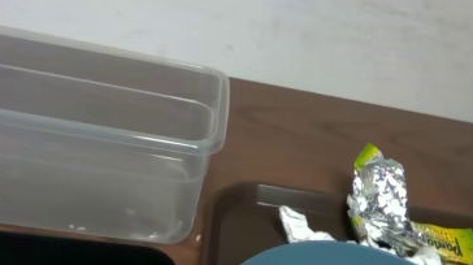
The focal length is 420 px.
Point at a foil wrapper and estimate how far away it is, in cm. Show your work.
Position in the image: (380, 217)
Endpoints: (350, 210), (406, 194)
Apparent span = √((406 − 350)² + (210 − 194)²) = 58 px
True span ≈ 5.2 cm
Distance = focal length × true span ÷ apparent span = 420 × 5.2 ÷ 58 = 37.7 cm
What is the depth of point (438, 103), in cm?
65.9
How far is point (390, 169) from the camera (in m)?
0.38
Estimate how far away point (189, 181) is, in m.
0.29
